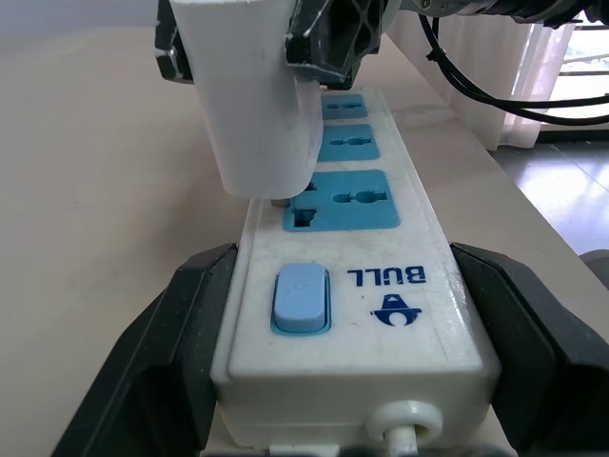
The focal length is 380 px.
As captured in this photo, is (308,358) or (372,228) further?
(372,228)

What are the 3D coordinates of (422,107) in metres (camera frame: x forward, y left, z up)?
(0.275, -0.086, 0.090)

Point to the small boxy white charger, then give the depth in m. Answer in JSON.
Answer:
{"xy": [252, 105], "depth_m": 0.072}

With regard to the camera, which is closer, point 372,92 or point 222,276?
point 222,276

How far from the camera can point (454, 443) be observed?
8.1 cm

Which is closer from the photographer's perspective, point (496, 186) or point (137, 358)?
point (137, 358)

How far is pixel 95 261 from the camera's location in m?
0.144

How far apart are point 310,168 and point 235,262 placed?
31 mm

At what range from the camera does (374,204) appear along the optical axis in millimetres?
114

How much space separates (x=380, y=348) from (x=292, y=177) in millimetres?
44

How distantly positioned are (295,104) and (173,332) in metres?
0.049

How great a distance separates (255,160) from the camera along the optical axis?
84 millimetres

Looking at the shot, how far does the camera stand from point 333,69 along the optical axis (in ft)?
0.237

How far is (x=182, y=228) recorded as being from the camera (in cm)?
16.0

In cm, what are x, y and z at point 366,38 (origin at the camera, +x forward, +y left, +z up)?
(8.2, -1.4, 4.2)

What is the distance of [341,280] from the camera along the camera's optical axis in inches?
3.46

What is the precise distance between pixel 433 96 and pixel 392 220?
226 millimetres

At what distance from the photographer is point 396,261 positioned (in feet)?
0.303
